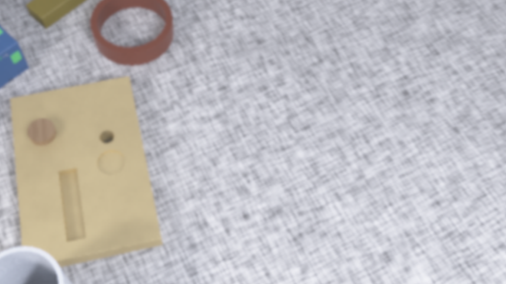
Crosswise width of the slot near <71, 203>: 1.8 centimetres
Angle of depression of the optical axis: 61°
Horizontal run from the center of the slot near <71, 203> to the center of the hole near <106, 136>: 7.7 centimetres
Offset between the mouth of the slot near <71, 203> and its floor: 0.9 centimetres
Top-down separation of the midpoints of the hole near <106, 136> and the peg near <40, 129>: 6.4 centimetres
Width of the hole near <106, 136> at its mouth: 1.5 centimetres
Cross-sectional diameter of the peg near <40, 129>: 2.7 centimetres
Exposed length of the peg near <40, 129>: 0.8 centimetres
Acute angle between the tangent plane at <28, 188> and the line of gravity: 90°
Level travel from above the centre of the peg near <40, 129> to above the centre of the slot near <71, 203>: 8.4 centimetres
